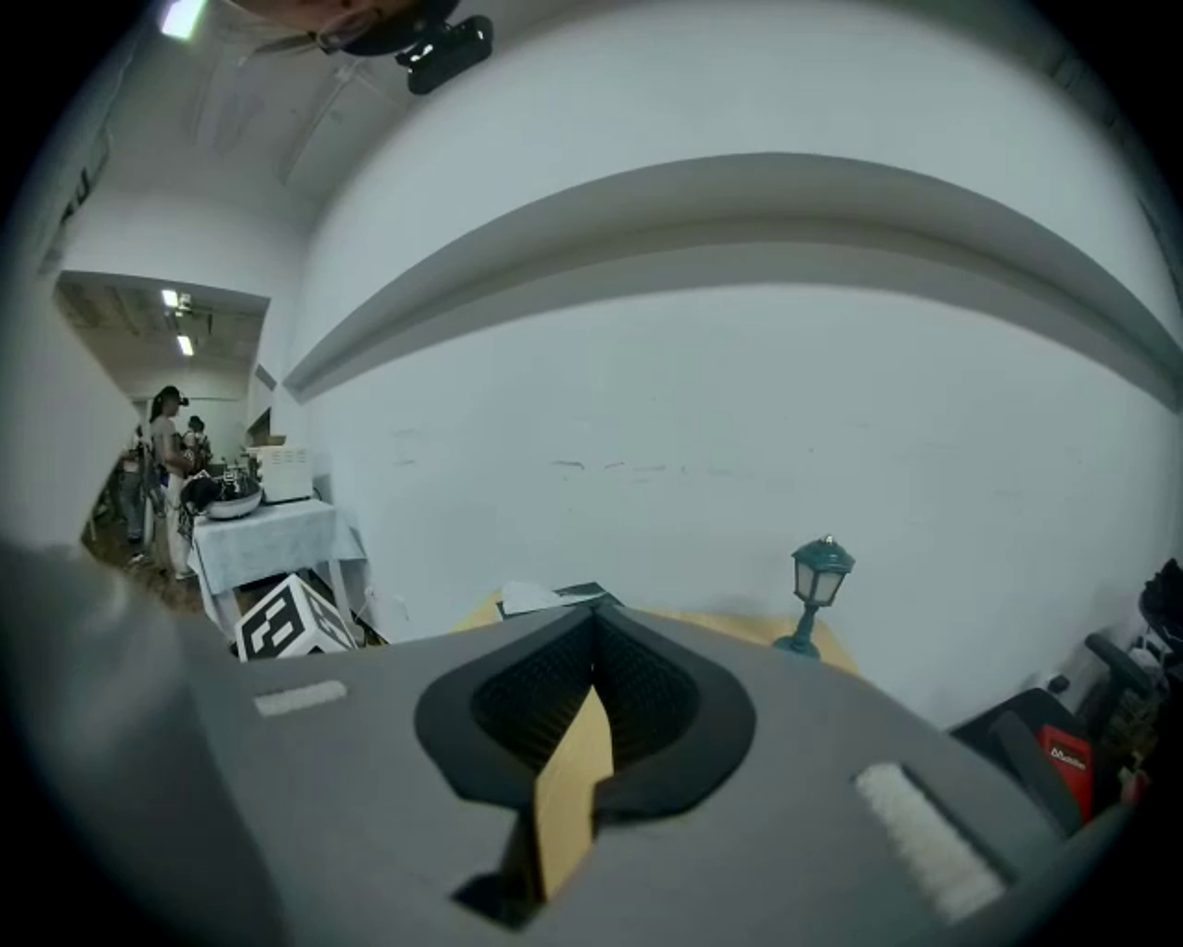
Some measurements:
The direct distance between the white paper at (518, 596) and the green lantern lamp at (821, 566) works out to 37 centimetres.
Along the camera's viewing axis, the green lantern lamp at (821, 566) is 26 centimetres out.
